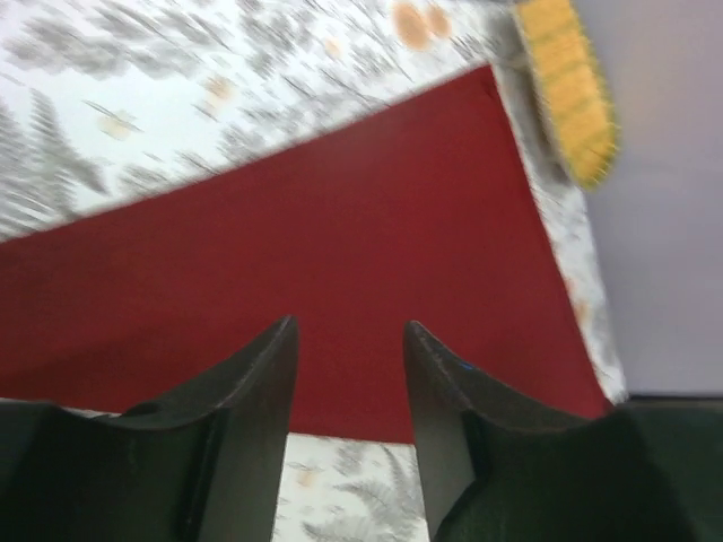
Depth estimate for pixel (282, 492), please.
Roughly 251 mm.
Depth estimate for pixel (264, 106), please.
Roughly 264 mm.
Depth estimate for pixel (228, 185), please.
Roughly 244 mm.
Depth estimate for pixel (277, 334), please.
Roughly 124 mm.
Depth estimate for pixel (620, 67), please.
Roughly 514 mm.
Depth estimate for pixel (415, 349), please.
Roughly 115 mm.
